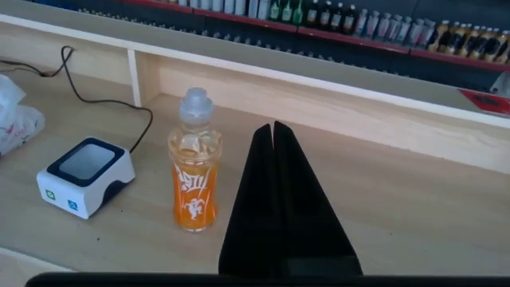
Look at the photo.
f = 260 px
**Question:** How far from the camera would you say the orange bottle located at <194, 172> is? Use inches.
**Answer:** 12.6 in

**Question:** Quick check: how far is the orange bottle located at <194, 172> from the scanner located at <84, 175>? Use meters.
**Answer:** 0.193 m

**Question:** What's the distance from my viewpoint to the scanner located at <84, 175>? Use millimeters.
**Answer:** 388 mm

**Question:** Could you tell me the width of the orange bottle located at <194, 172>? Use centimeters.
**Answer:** 5.7 cm

